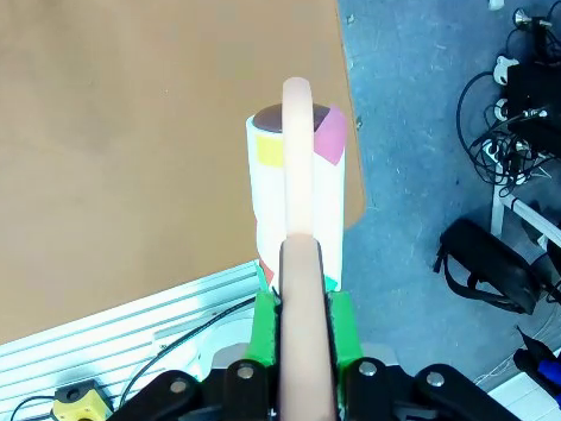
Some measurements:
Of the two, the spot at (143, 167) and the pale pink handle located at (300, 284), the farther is the spot at (143, 167).
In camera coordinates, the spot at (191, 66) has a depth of 36cm.
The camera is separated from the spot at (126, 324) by 52cm.
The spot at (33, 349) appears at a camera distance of 51cm.
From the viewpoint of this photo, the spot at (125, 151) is 38cm away.
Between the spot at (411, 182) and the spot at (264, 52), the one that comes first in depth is the spot at (264, 52).
